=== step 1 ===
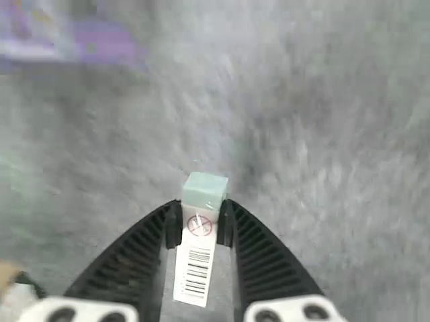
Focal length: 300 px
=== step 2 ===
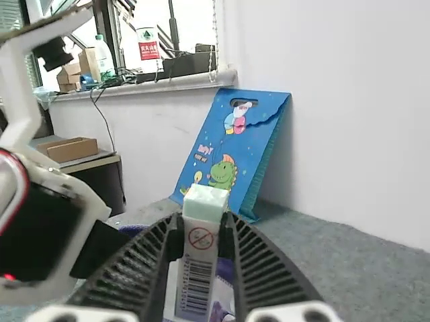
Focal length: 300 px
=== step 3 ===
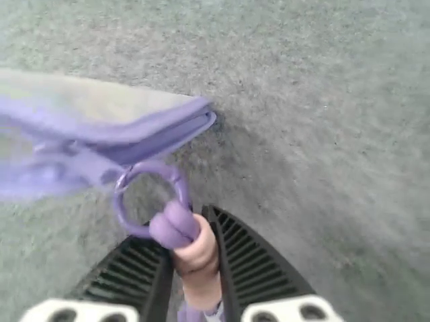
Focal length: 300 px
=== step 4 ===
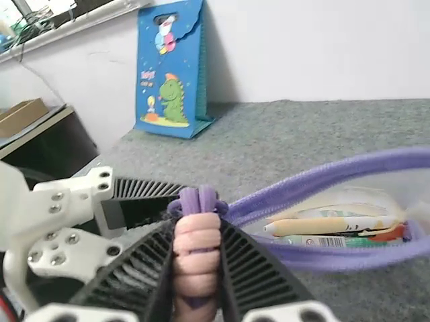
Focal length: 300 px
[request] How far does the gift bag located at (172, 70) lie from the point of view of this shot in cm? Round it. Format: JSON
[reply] {"answer_cm": 61}
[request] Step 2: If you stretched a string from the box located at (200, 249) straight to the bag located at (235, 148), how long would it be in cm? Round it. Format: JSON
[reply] {"answer_cm": 44}
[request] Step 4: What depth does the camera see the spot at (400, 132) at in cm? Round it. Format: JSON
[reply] {"answer_cm": 41}
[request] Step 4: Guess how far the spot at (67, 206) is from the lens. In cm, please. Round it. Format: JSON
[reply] {"answer_cm": 14}
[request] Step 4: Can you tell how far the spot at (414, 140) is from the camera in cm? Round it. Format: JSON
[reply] {"answer_cm": 39}
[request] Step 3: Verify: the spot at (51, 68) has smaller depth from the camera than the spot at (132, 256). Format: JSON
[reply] {"answer": false}
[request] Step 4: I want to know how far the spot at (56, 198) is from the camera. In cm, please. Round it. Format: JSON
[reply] {"answer_cm": 15}
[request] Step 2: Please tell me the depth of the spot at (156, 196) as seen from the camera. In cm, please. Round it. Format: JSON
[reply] {"answer_cm": 101}
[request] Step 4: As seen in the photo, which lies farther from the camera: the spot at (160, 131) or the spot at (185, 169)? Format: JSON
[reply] {"answer": "spot at (160, 131)"}
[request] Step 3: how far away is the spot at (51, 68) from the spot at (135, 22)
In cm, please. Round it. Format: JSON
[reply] {"answer_cm": 11}
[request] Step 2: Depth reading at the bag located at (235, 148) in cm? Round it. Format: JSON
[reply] {"answer_cm": 56}
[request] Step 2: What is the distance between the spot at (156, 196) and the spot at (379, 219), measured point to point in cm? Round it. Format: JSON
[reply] {"answer_cm": 72}
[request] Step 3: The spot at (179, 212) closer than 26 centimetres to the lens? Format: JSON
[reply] {"answer": true}
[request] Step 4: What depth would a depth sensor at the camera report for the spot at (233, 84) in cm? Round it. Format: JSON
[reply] {"answer_cm": 64}
